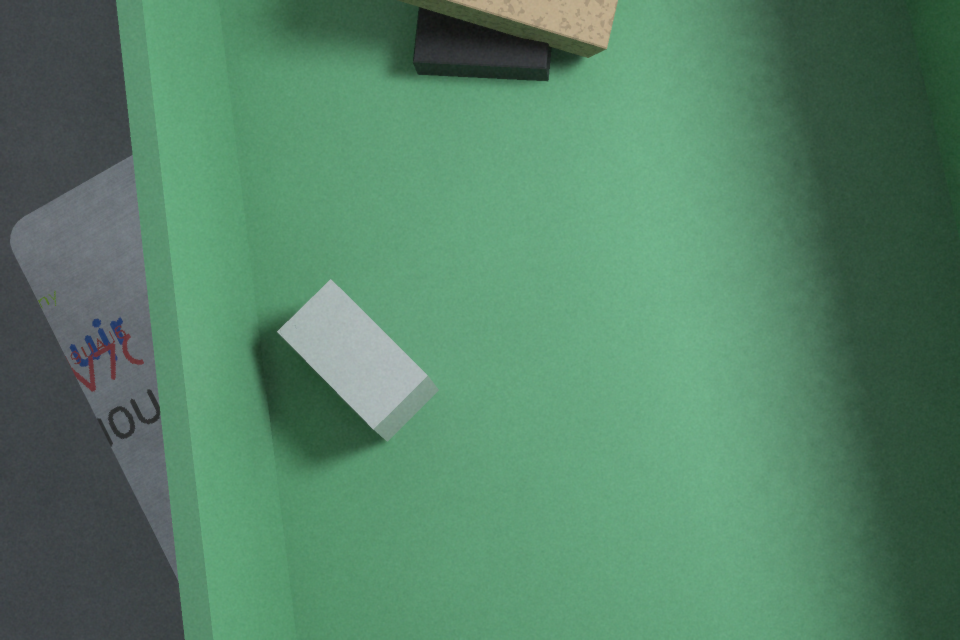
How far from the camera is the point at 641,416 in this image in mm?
879

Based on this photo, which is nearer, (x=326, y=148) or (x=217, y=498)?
(x=217, y=498)

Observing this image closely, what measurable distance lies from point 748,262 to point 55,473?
1.279 feet

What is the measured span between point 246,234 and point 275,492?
145mm

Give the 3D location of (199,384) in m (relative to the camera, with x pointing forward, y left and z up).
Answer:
(0.762, 0.127, -0.029)

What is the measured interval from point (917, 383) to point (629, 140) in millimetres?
200

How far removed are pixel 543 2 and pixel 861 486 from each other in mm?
300

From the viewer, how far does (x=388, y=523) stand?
882mm

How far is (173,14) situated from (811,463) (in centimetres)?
39.5

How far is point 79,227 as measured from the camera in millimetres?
937

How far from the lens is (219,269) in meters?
0.84

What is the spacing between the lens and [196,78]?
34.05 inches

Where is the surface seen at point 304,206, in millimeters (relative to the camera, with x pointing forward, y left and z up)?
(925, 97, 62)

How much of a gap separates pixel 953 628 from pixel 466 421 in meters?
0.27

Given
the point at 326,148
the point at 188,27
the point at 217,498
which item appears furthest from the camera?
the point at 326,148

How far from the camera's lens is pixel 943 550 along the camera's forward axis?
2.783 feet

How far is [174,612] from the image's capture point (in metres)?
0.89

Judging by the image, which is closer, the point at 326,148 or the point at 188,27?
the point at 188,27

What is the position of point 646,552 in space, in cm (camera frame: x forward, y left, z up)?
(86.4, -8.6, -12.0)

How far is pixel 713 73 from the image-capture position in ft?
3.00

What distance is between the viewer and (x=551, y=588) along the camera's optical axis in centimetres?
86.6

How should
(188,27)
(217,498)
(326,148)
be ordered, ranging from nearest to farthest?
(217,498) < (188,27) < (326,148)
